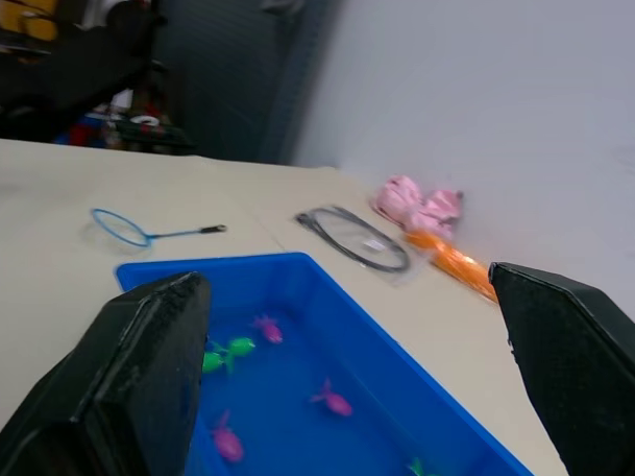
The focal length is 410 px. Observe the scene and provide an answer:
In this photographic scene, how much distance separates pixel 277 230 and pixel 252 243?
0.247ft

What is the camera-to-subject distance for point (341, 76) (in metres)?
0.951

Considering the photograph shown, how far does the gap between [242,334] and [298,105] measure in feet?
2.270

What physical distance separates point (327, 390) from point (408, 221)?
1.668 ft

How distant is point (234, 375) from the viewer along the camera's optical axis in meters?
0.322

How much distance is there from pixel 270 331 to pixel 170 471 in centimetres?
31.2

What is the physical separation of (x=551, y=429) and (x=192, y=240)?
0.468 meters

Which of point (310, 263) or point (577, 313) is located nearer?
point (577, 313)

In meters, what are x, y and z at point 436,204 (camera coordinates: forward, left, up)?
(0.786, -0.229, 0.065)

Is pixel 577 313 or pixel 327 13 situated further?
pixel 327 13

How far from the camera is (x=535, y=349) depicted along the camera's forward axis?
8.2cm

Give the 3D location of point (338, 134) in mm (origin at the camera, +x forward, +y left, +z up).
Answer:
(971, -50, 247)

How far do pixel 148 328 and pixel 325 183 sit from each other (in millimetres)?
832

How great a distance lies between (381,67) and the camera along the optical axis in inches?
34.50

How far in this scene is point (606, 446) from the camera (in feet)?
0.207

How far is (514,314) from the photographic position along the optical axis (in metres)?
0.092

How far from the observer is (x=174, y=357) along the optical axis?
74 millimetres

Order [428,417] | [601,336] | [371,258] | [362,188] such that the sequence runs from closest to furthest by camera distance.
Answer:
[601,336]
[428,417]
[371,258]
[362,188]

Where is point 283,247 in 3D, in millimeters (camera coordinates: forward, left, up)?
(581, 49, -14)

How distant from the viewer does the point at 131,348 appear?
6.3 cm

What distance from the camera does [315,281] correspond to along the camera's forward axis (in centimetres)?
39.4

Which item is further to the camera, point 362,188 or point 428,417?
point 362,188

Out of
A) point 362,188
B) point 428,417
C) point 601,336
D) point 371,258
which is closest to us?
point 601,336
